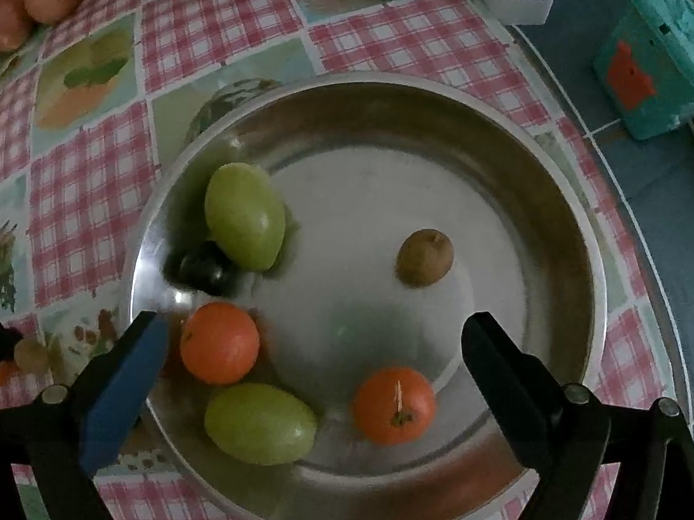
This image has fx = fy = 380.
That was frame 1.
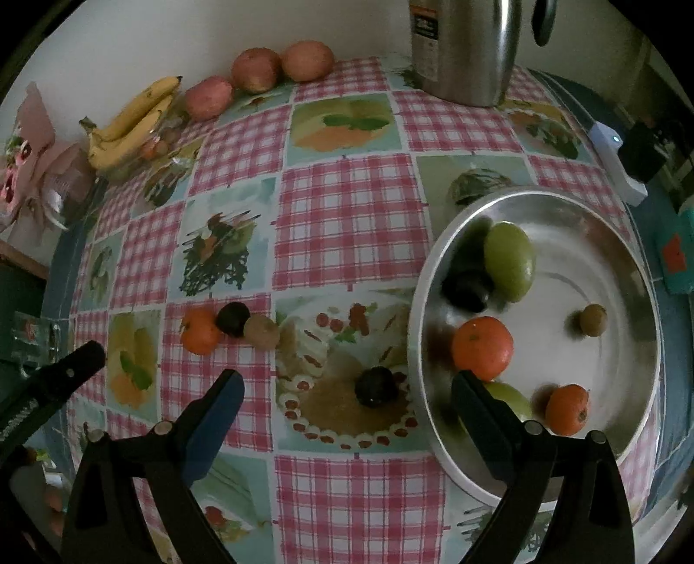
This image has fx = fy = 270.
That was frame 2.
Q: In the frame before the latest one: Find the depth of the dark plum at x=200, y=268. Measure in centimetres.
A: 17.8
